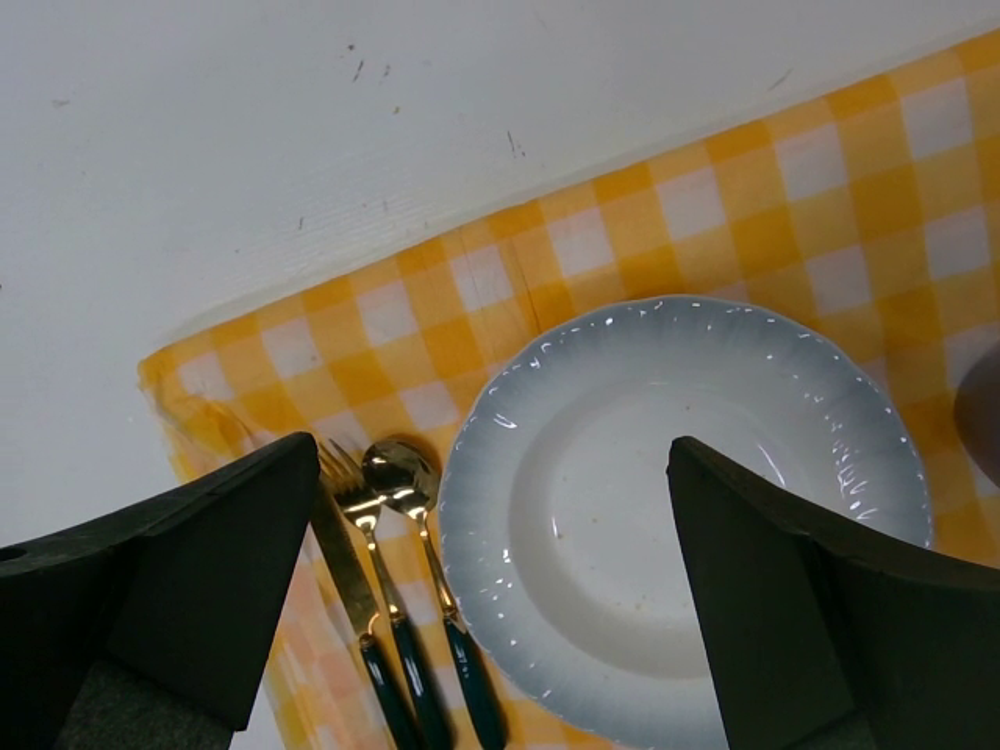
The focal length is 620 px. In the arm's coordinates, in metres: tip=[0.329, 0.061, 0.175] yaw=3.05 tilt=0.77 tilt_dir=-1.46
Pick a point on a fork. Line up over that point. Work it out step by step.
Fork: pixel (360, 503)
Going straight down, the gripper lands at: (556, 380)
Gap right in the picture ≈ -0.106 m
Gap up in the picture ≈ -0.072 m
Picture right, in the arm's axes = (cos(yaw), sin(yaw)) = (cos(3.05), sin(3.05)) = (-0.996, 0.091)
Picture up, in the arm's axes = (-sin(yaw), cos(yaw)) = (-0.091, -0.996)
Move = gap right · picture right + gap up · picture up = -0.106 · (-0.996, 0.091) + (-0.072) · (-0.091, -0.996) = (0.112, 0.062) m
Goal = tip + move = (0.329, 0.061) + (0.112, 0.062) = (0.441, 0.123) m
Length of the move = √(0.112² + 0.062²) = 0.128 m
Lined up already (within 0.02 m)? 0.128 ≥ 0.02, so no
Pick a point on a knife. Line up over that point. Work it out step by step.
Knife: pixel (328, 527)
Going straight down, the gripper lands at: (556, 380)
Gap right in the picture ≈ -0.126 m
Gap up in the picture ≈ -0.087 m
Picture right, in the arm's axes = (cos(yaw), sin(yaw)) = (cos(3.05), sin(3.05)) = (-0.996, 0.091)
Picture up, in the arm's axes = (-sin(yaw), cos(yaw)) = (-0.091, -0.996)
Move = gap right · picture right + gap up · picture up = -0.126 · (-0.996, 0.091) + (-0.087) · (-0.091, -0.996) = (0.133, 0.075) m
Goal = tip + move = (0.329, 0.061) + (0.133, 0.075) = (0.462, 0.136) m
Length of the move = √(0.133² + 0.075²) = 0.153 m
Lined up already (within 0.02 m)? 0.153 ≥ 0.02, so no
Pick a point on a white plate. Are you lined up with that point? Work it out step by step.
White plate: pixel (564, 561)
Going straight down, the gripper lands at: (556, 380)
Gap right in the picture ≈ 0.002 m
Gap up in the picture ≈ -0.094 m
Picture right, in the arm's axes = (cos(yaw), sin(yaw)) = (cos(3.05), sin(3.05)) = (-0.996, 0.091)
Picture up, in the arm's axes = (-sin(yaw), cos(yaw)) = (-0.091, -0.996)
Move = gap right · picture right + gap up · picture up = 0.002 · (-0.996, 0.091) + (-0.094) · (-0.091, -0.996) = (0.007, 0.094) m
Goal = tip + move = (0.329, 0.061) + (0.007, 0.094) = (0.336, 0.155) m
Length of the move = √(0.007² + 0.094²) = 0.094 m
Lined up (within 0.02 m)? 0.094 ≥ 0.02, so no
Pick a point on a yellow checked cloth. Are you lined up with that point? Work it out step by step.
Yellow checked cloth: pixel (841, 211)
Going straight down, the gripper lands at: (556, 380)
Gap right in the picture ≈ 0.118 m
Gap up in the picture ≈ 0.073 m
Picture right, in the arm's axes = (cos(yaw), sin(yaw)) = (cos(3.05), sin(3.05)) = (-0.996, 0.091)
Picture up, in the arm's axes = (-sin(yaw), cos(yaw)) = (-0.091, -0.996)
Move = gap right · picture right + gap up · picture up = 0.118 · (-0.996, 0.091) + 0.073 · (-0.091, -0.996) = (-0.124, -0.062) m
Goal = tip + move = (0.329, 0.061) + (-0.124, -0.062) = (0.205, -0.001) m
Length of the move = √((-0.124)² + (-0.062)²) = 0.139 m
Lined up (within 0.02 m)? 0.139 ≥ 0.02, so no
